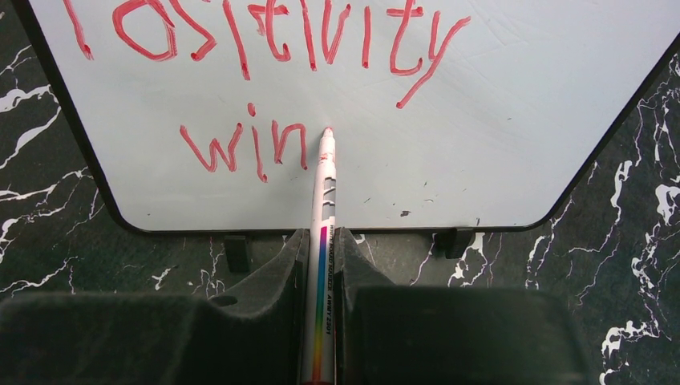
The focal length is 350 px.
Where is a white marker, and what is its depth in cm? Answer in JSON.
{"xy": [321, 361], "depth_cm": 10.2}
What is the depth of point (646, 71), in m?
0.181
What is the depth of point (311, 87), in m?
0.166
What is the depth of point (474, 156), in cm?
20.7
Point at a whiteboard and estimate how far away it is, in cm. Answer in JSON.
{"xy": [471, 119], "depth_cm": 18.9}
